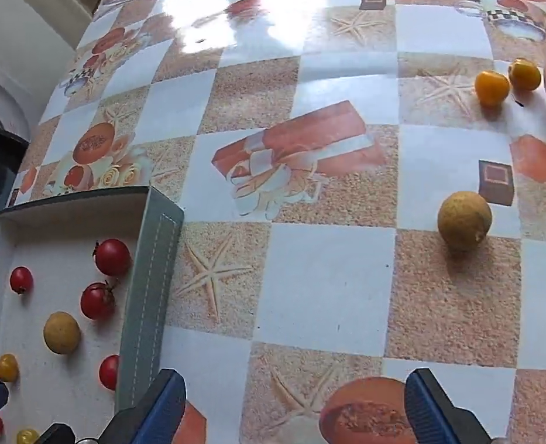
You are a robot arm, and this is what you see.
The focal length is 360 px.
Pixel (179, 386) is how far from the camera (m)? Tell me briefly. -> Pixel (179, 386) lies at roughly 0.104 m from the camera.
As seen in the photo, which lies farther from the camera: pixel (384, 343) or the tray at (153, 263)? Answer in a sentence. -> Seen from the camera, of pixel (384, 343) and the tray at (153, 263) the further one is the tray at (153, 263).
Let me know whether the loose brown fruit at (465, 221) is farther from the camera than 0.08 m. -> yes
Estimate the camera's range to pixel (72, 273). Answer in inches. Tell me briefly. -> In camera coordinates, pixel (72, 273) has a depth of 9.3 in.
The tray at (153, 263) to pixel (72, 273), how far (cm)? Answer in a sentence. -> In the real scene, the tray at (153, 263) and pixel (72, 273) are separated by 9.7 cm, point to point.
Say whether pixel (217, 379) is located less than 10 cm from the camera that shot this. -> no
